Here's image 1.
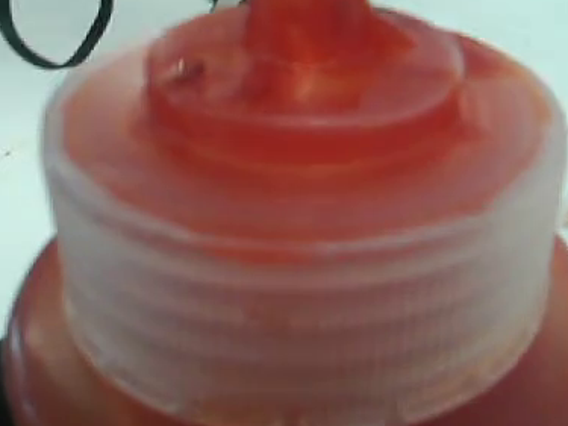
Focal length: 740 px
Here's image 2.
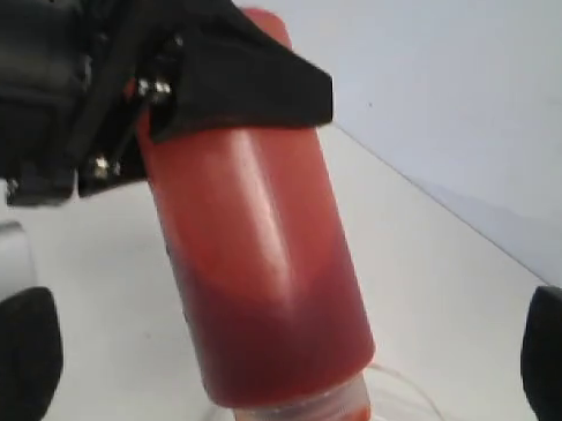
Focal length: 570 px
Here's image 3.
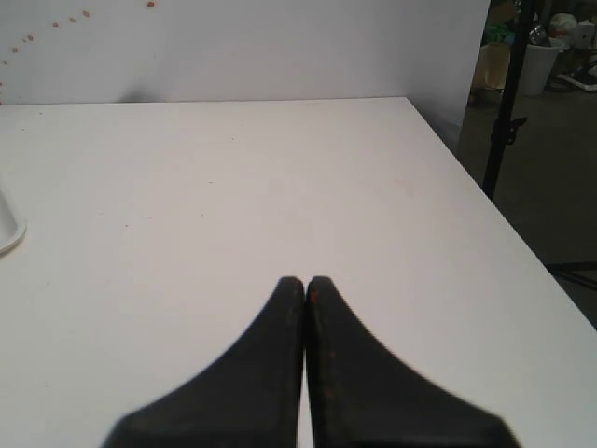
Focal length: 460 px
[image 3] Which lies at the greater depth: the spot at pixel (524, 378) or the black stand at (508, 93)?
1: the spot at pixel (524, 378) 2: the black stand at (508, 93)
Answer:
2
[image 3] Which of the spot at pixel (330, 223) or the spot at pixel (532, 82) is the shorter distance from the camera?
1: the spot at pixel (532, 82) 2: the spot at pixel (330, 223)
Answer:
2
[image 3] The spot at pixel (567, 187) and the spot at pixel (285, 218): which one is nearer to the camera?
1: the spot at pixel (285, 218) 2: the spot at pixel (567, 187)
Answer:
1
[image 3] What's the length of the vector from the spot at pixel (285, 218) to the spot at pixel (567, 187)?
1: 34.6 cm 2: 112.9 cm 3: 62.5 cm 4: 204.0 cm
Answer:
4
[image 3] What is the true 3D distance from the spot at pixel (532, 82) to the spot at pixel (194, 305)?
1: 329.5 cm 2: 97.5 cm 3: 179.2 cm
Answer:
1
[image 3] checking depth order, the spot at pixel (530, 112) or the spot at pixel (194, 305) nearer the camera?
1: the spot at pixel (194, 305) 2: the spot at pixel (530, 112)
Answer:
1
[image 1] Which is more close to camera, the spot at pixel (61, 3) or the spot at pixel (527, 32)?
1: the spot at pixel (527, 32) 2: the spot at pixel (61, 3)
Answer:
1
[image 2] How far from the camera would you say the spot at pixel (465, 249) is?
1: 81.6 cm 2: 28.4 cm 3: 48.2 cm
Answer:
3
